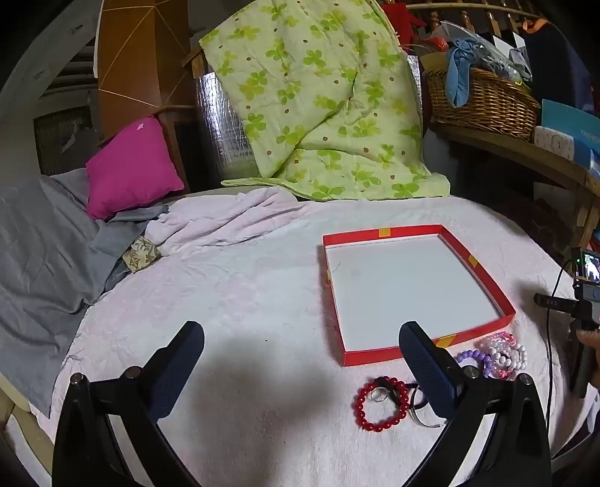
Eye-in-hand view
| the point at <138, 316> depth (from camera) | 14.2 inches |
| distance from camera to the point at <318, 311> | 13.0 inches |
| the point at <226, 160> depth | 38.6 inches |
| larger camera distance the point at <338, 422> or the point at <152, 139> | The point at <152, 139> |
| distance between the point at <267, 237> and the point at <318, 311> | 11.6 inches |
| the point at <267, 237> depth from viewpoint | 22.5 inches |
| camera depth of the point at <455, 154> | 34.7 inches |
